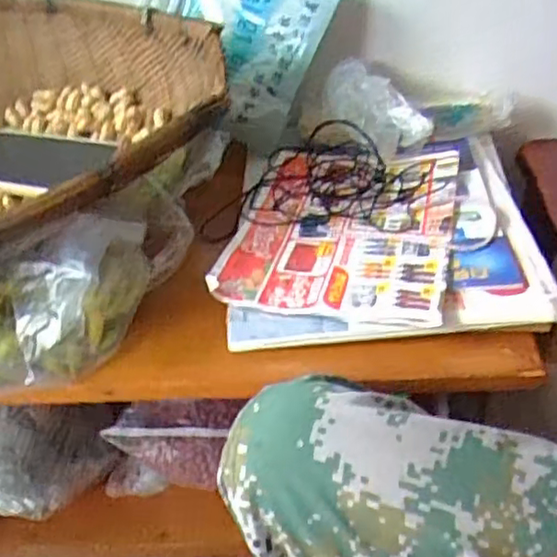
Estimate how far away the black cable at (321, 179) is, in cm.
68.8
